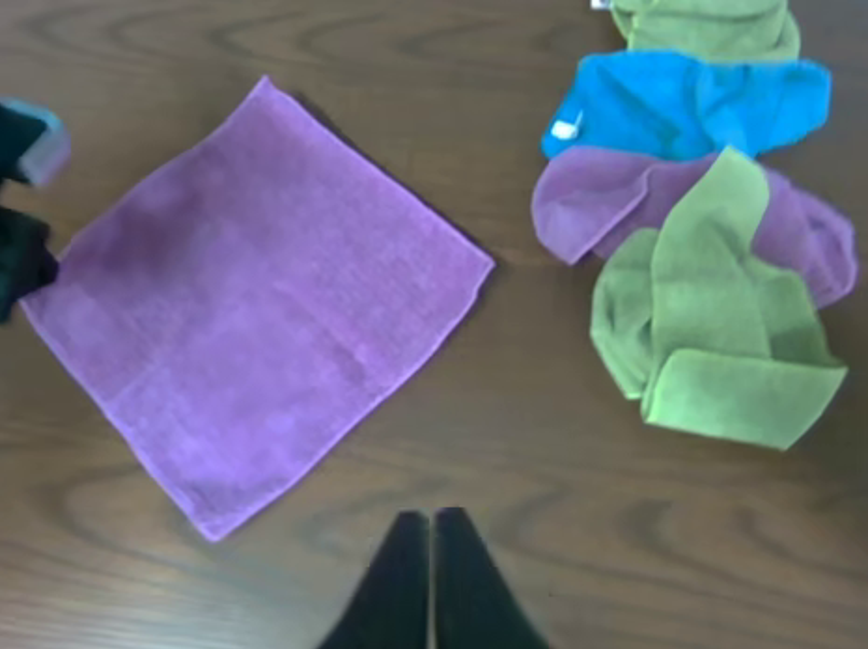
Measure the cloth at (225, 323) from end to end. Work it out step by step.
Real size ~ 30.1 cm
Edges: (114, 424), (387, 178)
Size in pixels = sqrt((387 - 114)**2 + (424 - 178)**2) = 367 px
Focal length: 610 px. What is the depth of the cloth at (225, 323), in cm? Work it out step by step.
Distance = focal length * real size / size in pixels = 610 * 30.1 / 367 = 50.0 cm
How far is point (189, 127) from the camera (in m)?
0.572
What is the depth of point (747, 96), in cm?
50.0
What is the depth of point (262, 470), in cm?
44.6
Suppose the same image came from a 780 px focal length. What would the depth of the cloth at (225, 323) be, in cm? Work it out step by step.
Distance = focal length * real size / size in pixels = 780 * 30.1 / 367 = 64.0 cm
